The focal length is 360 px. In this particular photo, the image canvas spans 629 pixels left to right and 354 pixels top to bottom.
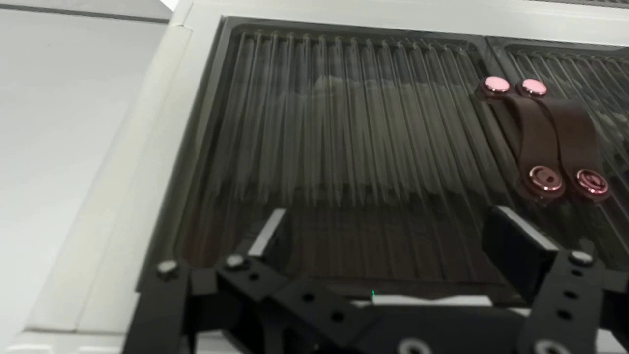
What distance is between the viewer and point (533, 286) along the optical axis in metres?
0.126

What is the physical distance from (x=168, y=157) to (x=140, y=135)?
0.022 m

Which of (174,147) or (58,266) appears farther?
(174,147)

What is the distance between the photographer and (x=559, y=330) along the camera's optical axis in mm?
78

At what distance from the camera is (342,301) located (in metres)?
0.089

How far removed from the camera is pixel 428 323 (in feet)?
0.292

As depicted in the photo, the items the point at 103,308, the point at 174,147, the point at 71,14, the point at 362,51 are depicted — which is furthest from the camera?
the point at 71,14

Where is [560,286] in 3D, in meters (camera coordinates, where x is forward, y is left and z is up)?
(0.095, -0.065, -0.029)

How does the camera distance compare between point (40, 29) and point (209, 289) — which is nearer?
point (209, 289)

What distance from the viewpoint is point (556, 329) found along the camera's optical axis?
7.8 cm

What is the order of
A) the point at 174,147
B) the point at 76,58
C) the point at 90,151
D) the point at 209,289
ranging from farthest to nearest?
1. the point at 76,58
2. the point at 90,151
3. the point at 174,147
4. the point at 209,289

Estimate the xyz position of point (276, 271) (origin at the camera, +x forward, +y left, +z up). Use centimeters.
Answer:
(10.8, 1.1, -2.8)

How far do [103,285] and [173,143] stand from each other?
7.7 centimetres

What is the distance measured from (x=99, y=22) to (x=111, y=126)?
337mm

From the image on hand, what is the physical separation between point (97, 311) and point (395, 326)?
111 millimetres

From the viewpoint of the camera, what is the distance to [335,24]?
28.5cm

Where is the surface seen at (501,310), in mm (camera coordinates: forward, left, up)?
(95, -50, -35)

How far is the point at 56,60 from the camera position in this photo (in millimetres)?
713

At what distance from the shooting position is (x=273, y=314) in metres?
0.099

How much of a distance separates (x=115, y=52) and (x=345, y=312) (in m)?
0.835

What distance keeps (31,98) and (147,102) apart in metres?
0.610

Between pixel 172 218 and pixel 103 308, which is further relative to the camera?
pixel 172 218

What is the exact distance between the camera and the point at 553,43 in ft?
0.954
